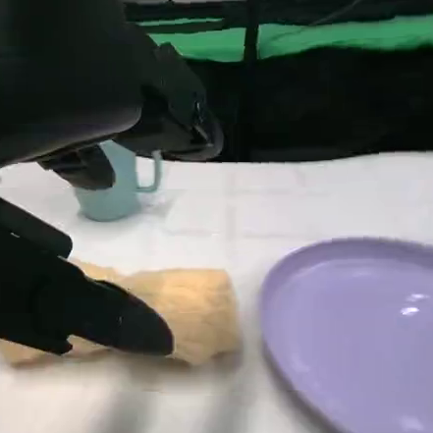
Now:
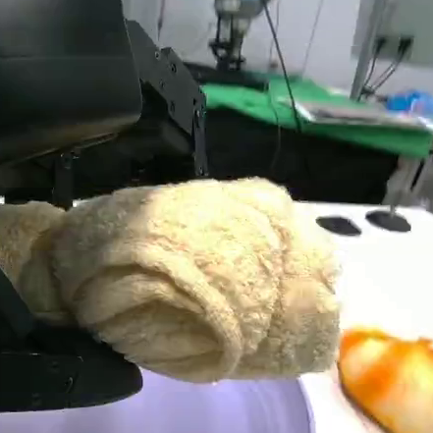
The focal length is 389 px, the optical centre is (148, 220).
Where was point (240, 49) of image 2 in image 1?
out of view
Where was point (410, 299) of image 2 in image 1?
out of view
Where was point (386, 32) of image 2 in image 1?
out of view
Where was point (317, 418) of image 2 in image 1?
out of view
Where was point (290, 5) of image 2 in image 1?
out of view
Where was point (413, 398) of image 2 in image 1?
out of view
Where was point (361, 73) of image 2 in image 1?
out of view
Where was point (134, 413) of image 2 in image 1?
[411, 358]
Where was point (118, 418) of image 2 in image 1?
[397, 360]
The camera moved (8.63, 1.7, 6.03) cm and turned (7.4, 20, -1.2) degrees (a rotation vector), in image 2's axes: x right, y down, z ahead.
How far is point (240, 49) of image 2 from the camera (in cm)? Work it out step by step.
Same point in image 1: out of view, so can't triangulate
Estimated depth: about 124.9 cm
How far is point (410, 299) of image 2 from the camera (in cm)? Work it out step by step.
Same point in image 1: out of view, so can't triangulate
Estimated depth: about 36.6 cm
